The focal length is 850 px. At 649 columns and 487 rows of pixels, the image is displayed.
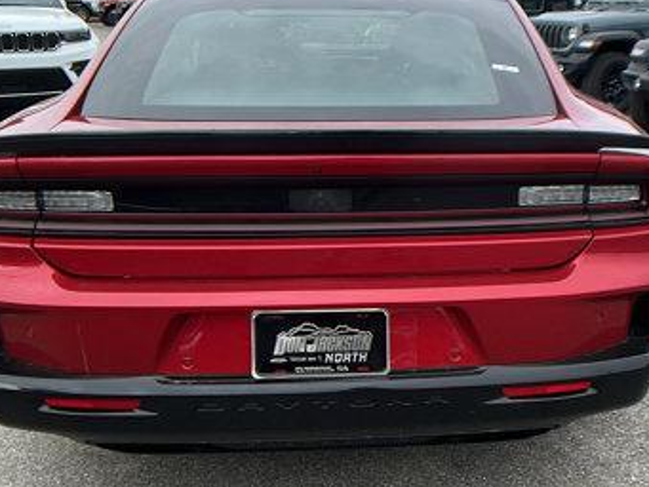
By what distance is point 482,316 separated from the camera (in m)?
2.11

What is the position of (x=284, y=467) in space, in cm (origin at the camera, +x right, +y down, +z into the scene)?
(-13, 75, 287)

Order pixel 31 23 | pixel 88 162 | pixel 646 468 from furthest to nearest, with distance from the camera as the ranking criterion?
pixel 31 23
pixel 646 468
pixel 88 162

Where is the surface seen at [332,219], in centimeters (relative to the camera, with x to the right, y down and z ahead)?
(2, -6, 211)

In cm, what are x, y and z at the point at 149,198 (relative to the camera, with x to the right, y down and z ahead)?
(-42, -11, 212)

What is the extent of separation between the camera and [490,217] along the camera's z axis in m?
2.13

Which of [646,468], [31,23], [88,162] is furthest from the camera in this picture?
[31,23]

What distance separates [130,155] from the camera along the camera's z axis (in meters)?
2.09

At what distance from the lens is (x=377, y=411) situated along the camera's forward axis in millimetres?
2148

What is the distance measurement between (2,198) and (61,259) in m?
0.22

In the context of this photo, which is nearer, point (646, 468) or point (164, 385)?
point (164, 385)

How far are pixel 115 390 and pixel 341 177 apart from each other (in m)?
0.78

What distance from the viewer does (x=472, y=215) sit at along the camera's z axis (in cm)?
213

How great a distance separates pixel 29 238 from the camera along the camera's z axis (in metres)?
2.17

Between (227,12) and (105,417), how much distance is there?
1.47 metres

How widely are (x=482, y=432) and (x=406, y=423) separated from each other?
0.76 ft

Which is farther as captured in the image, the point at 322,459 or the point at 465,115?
the point at 322,459

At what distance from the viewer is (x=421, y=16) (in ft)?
9.64

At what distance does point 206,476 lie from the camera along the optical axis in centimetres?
284

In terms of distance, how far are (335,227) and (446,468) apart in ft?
3.74

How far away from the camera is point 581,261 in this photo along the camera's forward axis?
215 centimetres

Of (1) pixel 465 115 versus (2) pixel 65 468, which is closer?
(1) pixel 465 115

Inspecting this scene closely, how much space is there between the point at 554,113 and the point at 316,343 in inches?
38.6
